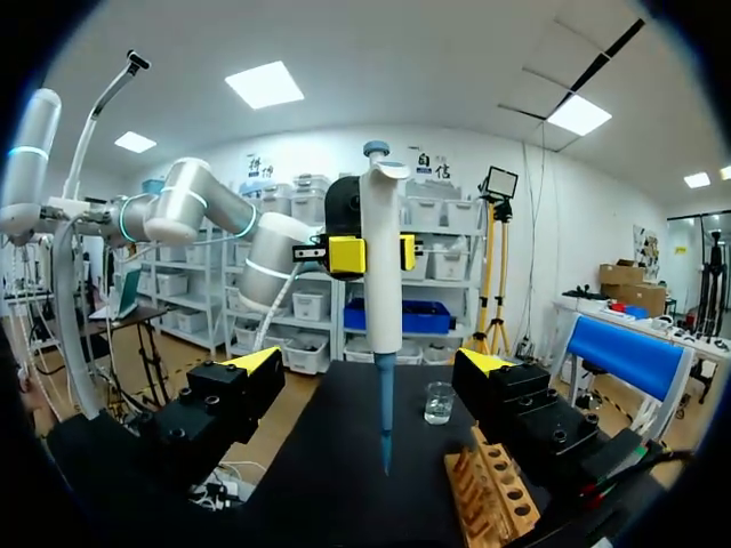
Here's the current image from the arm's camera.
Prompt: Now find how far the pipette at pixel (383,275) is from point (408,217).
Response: 192 centimetres.

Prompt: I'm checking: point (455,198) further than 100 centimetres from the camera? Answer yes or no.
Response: Yes.

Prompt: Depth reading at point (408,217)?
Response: 200 centimetres.

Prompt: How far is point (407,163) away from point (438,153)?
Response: 37 centimetres.

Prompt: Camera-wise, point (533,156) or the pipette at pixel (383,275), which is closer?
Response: The pipette at pixel (383,275).

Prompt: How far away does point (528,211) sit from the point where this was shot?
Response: 227 centimetres.

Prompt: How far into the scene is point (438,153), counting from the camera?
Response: 235 centimetres.

